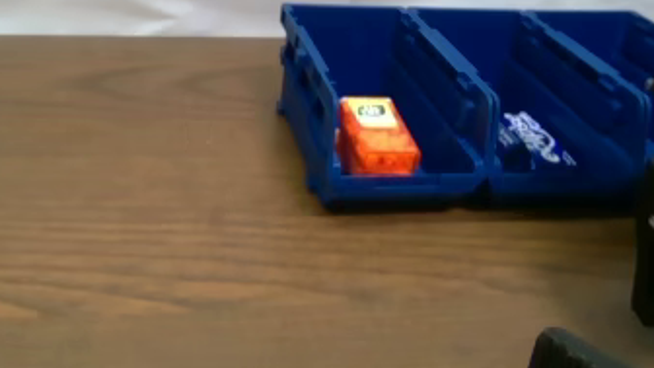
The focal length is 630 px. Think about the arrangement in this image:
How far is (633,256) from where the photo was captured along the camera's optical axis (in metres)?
0.429

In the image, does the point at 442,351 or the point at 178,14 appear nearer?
the point at 442,351

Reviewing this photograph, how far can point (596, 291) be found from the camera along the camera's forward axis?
0.396m

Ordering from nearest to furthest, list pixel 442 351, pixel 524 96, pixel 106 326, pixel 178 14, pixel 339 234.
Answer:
pixel 106 326 < pixel 442 351 < pixel 339 234 < pixel 524 96 < pixel 178 14

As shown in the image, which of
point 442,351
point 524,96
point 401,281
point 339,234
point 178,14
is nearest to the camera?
point 442,351

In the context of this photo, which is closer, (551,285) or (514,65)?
(551,285)

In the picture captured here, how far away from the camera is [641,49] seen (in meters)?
0.541

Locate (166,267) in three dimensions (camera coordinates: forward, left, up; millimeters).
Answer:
(348, 90, -47)

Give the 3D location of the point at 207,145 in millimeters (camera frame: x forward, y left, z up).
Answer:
(455, 88, 28)

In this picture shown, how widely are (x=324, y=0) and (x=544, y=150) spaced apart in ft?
0.864

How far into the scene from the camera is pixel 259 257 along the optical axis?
0.369 m

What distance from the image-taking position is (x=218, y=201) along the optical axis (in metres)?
0.403

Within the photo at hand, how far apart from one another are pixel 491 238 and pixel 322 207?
0.345ft

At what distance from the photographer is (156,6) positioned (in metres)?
0.577

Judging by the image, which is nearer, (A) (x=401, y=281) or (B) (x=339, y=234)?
(A) (x=401, y=281)

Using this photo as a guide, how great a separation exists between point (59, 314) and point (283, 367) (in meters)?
0.115

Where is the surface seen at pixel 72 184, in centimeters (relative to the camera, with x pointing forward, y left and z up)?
(39.3, 16.6, -0.1)

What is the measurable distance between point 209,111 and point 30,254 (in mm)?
198

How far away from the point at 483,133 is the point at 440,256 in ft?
0.258

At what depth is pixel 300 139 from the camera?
0.449 m

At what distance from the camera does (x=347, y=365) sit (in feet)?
1.049

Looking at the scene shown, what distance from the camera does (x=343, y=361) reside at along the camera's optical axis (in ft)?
1.050

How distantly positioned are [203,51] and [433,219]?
0.282m
